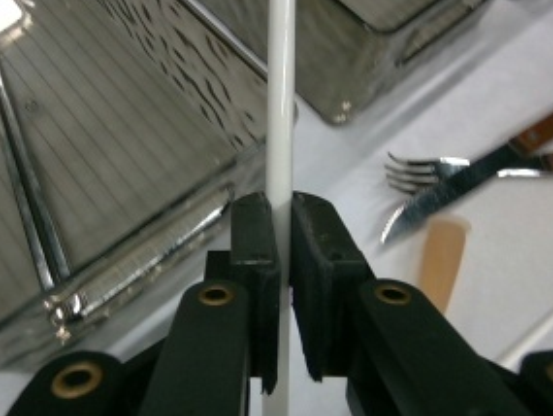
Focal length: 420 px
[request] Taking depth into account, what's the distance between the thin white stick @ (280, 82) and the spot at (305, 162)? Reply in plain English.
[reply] The estimated distance from the spot at (305, 162) to the thin white stick @ (280, 82) is 6.2 inches.
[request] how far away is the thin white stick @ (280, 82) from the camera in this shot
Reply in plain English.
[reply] From the lens, the thin white stick @ (280, 82) is about 3.4 inches away.
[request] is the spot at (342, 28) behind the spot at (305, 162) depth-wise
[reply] no
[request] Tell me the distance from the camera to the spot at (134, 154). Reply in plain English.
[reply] Seen from the camera, the spot at (134, 154) lies at a depth of 9.1 inches.
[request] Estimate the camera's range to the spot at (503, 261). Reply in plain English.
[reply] Measured from the camera, the spot at (503, 261) is 9.2 inches away.
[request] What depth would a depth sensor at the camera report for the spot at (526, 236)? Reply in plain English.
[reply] Along the camera's viewing axis, the spot at (526, 236) is 9.5 inches out.
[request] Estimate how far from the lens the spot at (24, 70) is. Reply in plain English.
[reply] The distance from the camera to the spot at (24, 70) is 9.5 inches.
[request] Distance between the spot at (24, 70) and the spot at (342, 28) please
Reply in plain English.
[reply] The real-world distance between the spot at (24, 70) and the spot at (342, 28) is approximately 7.5 inches.
